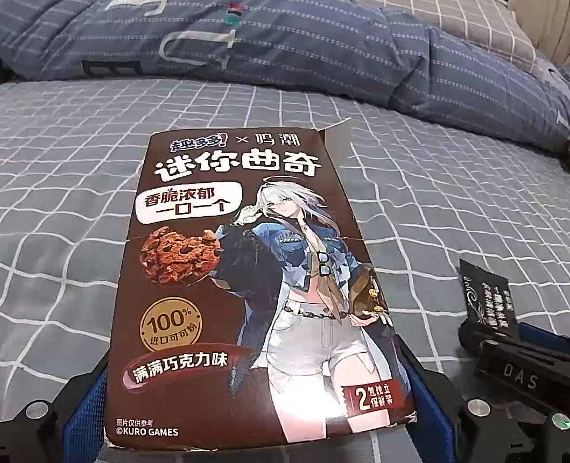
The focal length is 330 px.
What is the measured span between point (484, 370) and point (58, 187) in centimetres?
38.3

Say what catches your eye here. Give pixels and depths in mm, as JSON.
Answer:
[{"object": "opened cookie box", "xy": [254, 290], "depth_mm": 102}, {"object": "rolled blue duvet", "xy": [259, 38], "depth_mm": 552}]

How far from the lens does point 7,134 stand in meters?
0.368

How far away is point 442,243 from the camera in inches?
11.14

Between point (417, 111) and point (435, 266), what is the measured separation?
51.2cm

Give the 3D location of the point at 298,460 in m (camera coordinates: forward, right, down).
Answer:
(0.128, 0.009, 0.106)

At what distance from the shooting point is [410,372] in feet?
0.289

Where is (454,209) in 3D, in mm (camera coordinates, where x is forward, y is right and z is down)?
(345, 195, -28)

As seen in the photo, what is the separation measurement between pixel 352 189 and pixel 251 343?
0.884ft

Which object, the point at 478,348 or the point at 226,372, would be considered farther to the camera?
the point at 478,348

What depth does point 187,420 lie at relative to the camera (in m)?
0.073

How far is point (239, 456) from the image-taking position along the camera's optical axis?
0.404 ft

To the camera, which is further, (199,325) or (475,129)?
(475,129)

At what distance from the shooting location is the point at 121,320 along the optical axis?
9.1cm

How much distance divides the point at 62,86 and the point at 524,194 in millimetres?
934

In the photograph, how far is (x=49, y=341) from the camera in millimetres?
146

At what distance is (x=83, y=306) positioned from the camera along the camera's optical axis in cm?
17.1

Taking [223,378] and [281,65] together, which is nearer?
[223,378]
